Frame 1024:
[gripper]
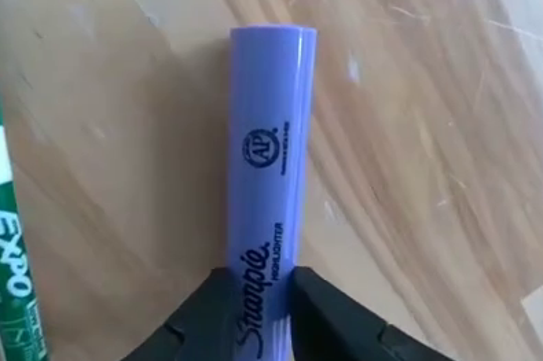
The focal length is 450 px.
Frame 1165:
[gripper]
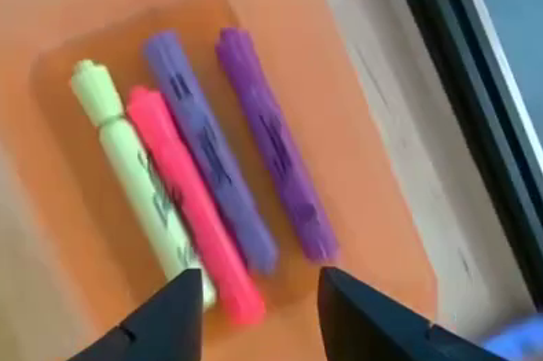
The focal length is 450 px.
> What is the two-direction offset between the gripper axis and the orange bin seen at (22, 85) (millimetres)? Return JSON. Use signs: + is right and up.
{"right_mm": -102, "up_mm": 38}
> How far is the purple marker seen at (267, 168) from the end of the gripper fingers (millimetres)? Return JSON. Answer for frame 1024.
{"answer_mm": 34}
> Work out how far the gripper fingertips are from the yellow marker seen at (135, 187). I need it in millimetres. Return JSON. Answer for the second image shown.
{"answer_mm": 103}
